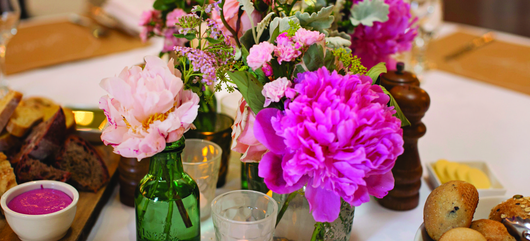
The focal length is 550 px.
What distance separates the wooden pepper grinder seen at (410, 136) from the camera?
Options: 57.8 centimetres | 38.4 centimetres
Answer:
57.8 centimetres
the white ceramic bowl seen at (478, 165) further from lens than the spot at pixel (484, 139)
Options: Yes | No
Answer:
No
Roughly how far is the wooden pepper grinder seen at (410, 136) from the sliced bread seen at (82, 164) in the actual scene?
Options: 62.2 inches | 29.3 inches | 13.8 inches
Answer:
13.8 inches
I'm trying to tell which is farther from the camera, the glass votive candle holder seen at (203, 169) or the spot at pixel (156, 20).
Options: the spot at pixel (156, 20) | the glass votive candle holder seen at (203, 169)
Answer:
the spot at pixel (156, 20)
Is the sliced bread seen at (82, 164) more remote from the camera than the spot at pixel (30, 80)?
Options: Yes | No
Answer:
No
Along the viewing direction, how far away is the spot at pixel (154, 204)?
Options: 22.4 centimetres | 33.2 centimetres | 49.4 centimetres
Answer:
49.4 centimetres
